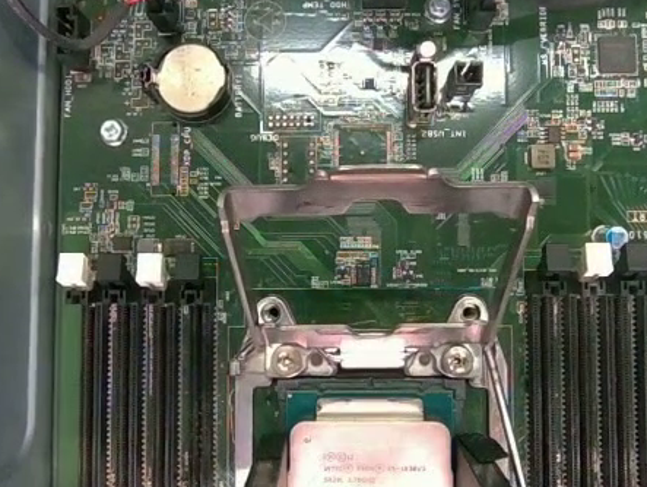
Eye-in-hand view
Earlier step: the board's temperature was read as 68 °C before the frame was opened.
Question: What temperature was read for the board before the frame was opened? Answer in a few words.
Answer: 68 °C

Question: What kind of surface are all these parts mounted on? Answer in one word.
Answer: Motherboard

Question: Estimate how far from the lens pixel x=282, y=445 is. Roughly is fine.
Answer: 6 inches.

Question: Distance, the cpu cover @ x=377, y=189 to pixel x=130, y=351? Roughly is fine.
Answer: 3 inches.

Question: the cpu cover @ x=377, y=189 further than 4 inches from cam
Reply YES or NO.
Answer: YES.

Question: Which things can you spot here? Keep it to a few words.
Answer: Processor, metal frame, memory slots, coin battery, USB port, screws

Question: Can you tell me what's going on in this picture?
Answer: A green computer circuit board is seen from above, with a processor in its socket, a metal retention frame raised over the board, and rows of black slots on both sides.

